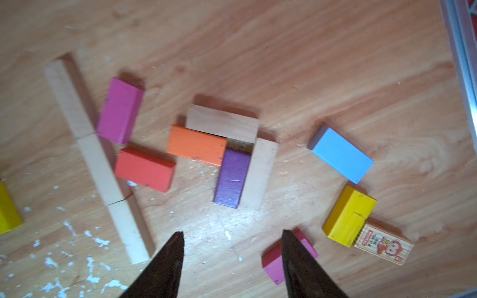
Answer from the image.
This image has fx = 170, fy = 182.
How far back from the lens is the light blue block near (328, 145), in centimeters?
17.5 cm
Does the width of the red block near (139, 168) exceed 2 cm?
yes
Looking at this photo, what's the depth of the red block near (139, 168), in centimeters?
18.5 cm
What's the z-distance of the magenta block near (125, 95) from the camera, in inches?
6.9 in
